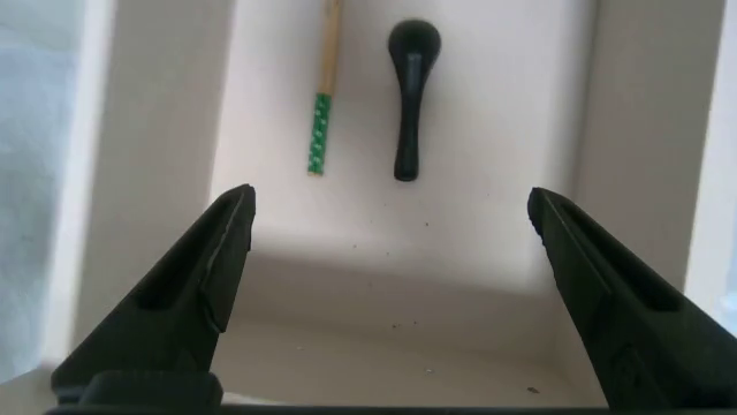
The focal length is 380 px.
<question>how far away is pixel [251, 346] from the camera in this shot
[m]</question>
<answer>Estimated at 0.310 meters.</answer>
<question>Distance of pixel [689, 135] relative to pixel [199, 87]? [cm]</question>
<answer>They're about 34.2 centimeters apart.</answer>
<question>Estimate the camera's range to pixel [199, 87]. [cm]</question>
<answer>The depth is 32.0 centimeters.</answer>
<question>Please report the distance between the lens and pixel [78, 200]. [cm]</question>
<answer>Approximately 22.1 centimeters.</answer>
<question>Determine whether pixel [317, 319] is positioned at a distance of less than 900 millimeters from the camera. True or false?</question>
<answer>True.</answer>
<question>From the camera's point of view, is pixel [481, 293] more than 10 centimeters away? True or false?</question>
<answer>True.</answer>
